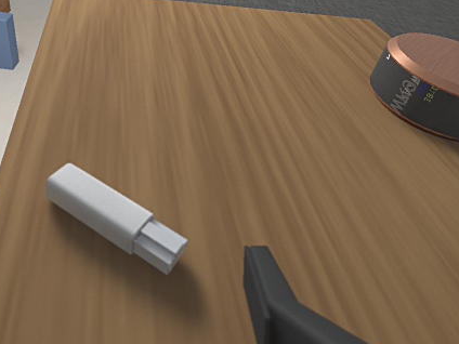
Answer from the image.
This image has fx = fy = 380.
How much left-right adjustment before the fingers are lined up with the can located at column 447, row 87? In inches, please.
6.9 in right

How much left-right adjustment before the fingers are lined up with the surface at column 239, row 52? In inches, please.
2.7 in right

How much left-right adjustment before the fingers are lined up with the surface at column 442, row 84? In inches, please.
6.9 in right

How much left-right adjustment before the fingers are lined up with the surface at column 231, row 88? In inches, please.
2.3 in right

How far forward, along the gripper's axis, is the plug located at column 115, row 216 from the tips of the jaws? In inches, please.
about 0.8 in

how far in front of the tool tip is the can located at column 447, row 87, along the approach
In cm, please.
about 10.5 cm

